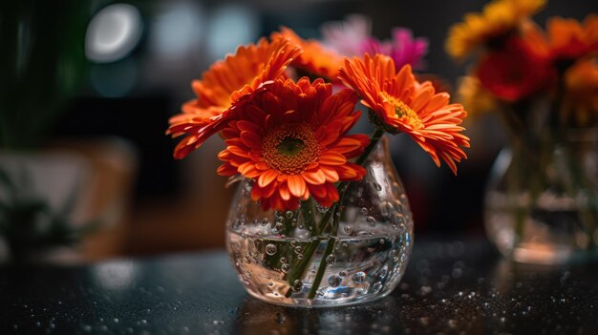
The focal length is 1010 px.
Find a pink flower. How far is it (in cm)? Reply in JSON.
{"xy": [399, 48], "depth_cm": 73.3}
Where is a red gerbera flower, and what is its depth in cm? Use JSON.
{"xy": [294, 142], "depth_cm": 64.3}
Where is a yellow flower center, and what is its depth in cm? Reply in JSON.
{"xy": [290, 148], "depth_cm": 63.9}
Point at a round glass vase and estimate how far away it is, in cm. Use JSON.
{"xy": [326, 242], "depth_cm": 65.5}
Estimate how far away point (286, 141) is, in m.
0.64
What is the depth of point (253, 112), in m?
0.65
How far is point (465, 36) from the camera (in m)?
0.88
